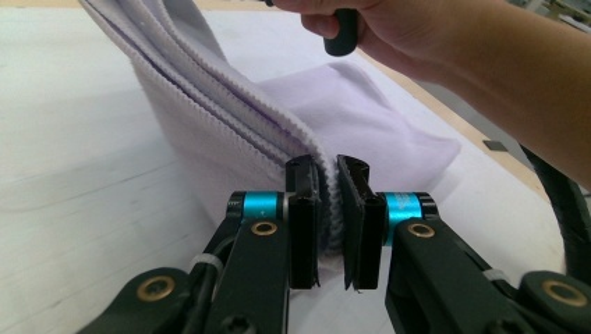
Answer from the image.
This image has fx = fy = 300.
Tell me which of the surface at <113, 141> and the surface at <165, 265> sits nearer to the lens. The surface at <165, 265>
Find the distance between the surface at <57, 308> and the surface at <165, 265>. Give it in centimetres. ~5.0 cm
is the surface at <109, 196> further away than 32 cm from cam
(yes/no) No
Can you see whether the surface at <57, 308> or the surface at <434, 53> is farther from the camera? The surface at <434, 53>
